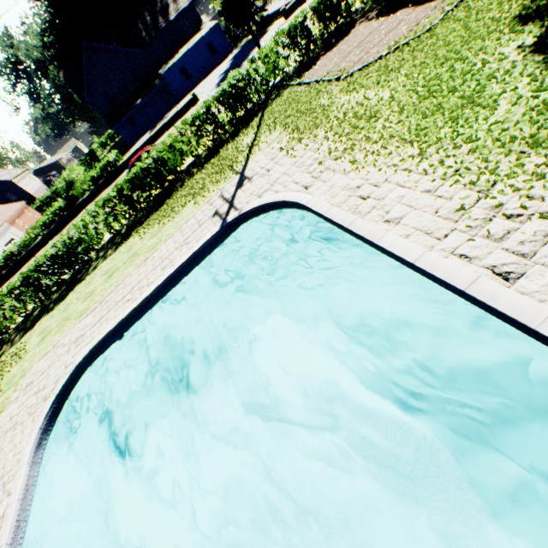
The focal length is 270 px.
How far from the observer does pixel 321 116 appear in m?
9.60

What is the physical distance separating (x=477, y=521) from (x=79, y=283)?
16.5m

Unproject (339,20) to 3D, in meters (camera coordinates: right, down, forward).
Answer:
(3.38, -13.09, 14.13)

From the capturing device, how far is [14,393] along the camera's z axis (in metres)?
10.2

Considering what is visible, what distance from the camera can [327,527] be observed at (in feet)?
17.0

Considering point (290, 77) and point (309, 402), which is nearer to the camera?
point (309, 402)

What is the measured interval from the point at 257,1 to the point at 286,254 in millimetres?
40501

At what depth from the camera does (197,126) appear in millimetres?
13820

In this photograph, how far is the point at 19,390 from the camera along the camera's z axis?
10.1m

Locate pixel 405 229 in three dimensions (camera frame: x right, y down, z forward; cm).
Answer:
(233, -80, 487)

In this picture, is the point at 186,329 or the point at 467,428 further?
the point at 186,329

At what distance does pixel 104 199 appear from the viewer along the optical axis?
13539 millimetres

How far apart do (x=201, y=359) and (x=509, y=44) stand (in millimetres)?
12261

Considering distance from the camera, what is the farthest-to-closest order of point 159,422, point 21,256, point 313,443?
point 21,256 → point 159,422 → point 313,443

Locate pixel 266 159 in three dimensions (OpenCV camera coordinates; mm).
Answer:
(-266, -4172, 10000)

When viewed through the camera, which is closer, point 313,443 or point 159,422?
point 313,443

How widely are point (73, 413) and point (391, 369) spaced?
31.1 ft

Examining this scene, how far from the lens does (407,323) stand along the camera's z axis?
21.9 feet

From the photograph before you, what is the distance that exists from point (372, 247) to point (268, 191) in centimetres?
426

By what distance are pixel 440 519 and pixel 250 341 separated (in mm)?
6270

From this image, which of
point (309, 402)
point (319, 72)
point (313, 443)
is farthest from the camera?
point (319, 72)

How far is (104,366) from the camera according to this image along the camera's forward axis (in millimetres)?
9273

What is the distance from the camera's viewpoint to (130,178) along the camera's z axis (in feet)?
45.0
